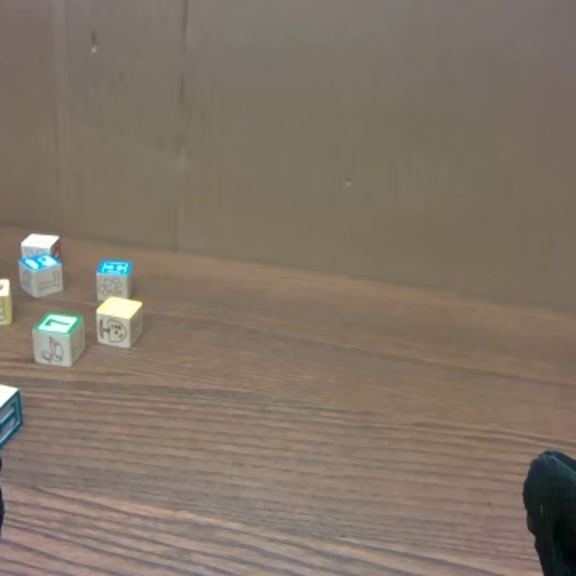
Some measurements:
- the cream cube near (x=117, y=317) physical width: 37 millimeters
